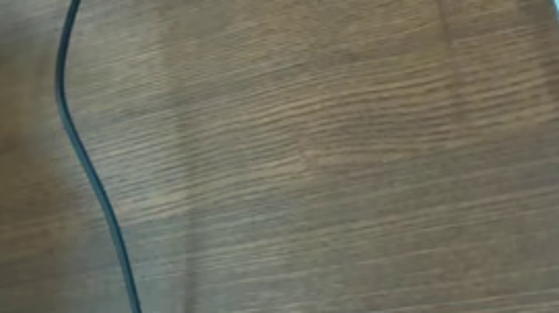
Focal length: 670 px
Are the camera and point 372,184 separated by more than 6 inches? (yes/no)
Yes
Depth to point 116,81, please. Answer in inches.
Depth: 13.1 inches.
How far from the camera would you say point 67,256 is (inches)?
The depth is 13.2 inches.
